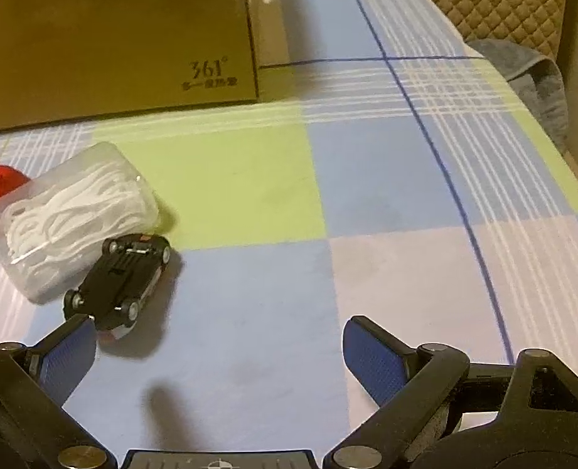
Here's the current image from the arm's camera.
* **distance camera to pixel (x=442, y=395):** 7.8 cm.
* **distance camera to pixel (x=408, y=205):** 24.4 cm.
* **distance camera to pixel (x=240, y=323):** 20.3 cm.
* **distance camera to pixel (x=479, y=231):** 23.0 cm.
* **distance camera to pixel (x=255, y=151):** 27.8 cm.
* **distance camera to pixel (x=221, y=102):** 31.2 cm.
